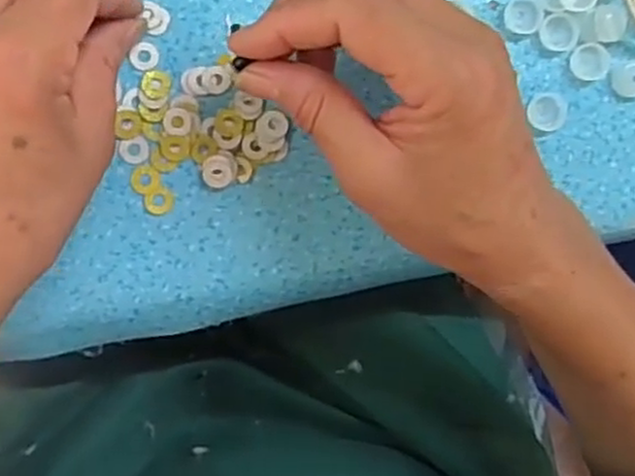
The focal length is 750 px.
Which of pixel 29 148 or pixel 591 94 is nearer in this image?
pixel 29 148

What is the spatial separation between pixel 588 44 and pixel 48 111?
22.6 centimetres

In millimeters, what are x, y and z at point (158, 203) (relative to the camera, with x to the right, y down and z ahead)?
(-65, -15, 309)

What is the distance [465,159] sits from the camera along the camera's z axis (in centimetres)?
23.0

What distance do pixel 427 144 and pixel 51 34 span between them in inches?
4.80

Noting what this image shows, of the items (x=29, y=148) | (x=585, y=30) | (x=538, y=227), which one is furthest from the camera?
(x=585, y=30)

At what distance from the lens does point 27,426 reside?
0.392m

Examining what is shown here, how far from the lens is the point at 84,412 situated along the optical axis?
0.398 m

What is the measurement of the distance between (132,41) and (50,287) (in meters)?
0.104

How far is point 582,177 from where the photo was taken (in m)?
0.332

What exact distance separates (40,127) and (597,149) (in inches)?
9.23

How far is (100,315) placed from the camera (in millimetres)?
316

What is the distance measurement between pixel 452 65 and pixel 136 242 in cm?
15.5

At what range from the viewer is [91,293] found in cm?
31.2

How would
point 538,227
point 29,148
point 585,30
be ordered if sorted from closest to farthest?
point 29,148
point 538,227
point 585,30

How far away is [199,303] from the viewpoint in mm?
322

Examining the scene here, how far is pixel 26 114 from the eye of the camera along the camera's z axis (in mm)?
221

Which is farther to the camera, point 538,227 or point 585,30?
point 585,30

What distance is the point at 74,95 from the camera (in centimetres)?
25.6

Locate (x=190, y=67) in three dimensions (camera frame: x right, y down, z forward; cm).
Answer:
(-5.2, -7.1, 30.2)

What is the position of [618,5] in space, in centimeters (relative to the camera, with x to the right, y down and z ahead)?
(13.2, -10.2, 31.1)

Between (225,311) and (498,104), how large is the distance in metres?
0.157
